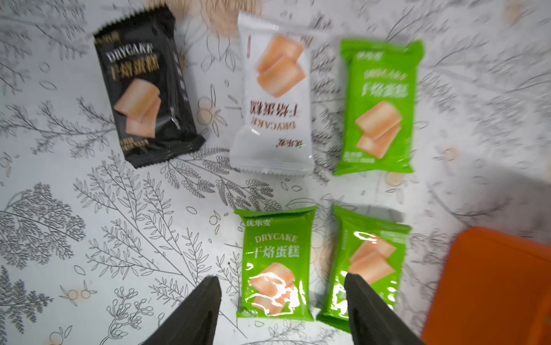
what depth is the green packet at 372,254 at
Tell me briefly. Close to 128mm.
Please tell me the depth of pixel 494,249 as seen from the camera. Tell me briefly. About 113mm.
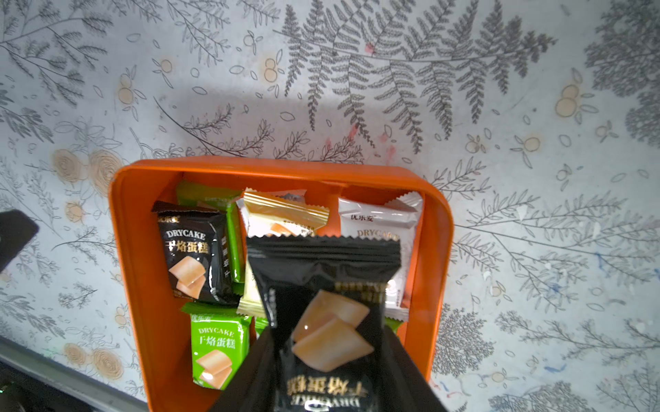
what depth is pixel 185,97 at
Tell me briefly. Close to 167mm.
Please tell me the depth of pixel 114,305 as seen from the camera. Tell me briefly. About 228mm.
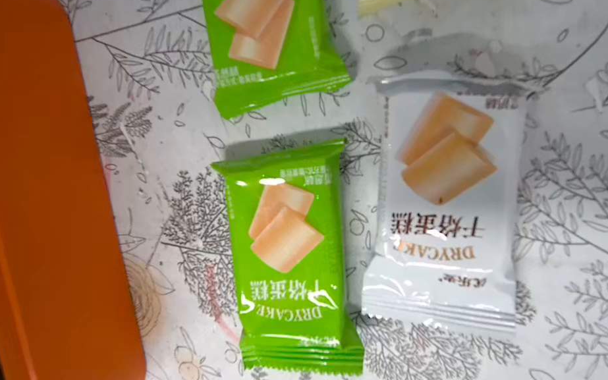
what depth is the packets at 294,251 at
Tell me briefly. Close to 162mm.
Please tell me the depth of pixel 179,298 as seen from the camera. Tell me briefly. About 202mm.
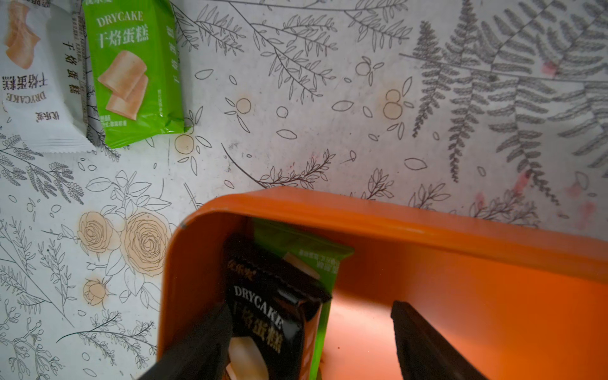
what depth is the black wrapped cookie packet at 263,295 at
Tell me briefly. Close to 87mm.
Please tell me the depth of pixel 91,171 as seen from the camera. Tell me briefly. About 140mm.
